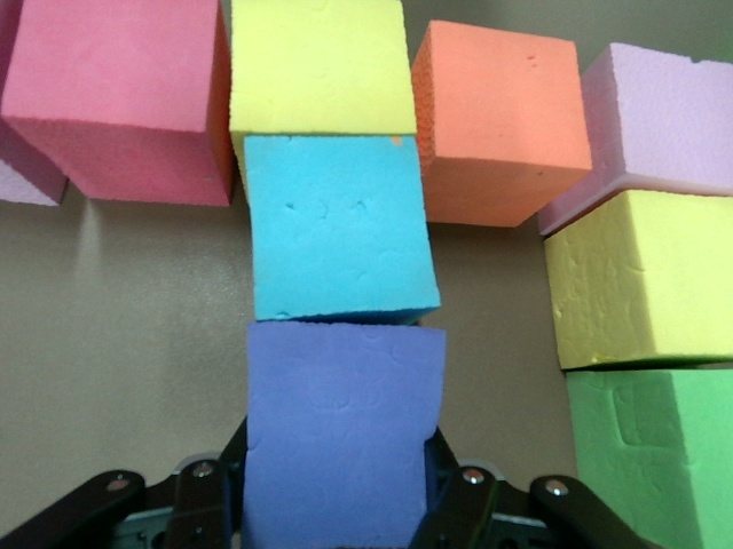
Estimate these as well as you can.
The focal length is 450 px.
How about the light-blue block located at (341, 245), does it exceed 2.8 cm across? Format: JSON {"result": true}
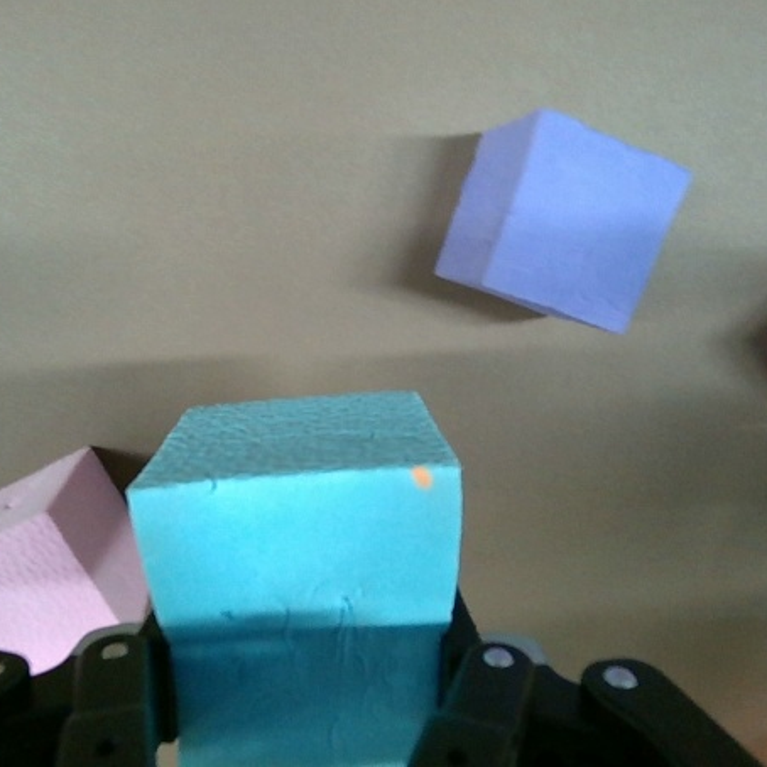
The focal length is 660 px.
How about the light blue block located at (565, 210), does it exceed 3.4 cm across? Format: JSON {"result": true}
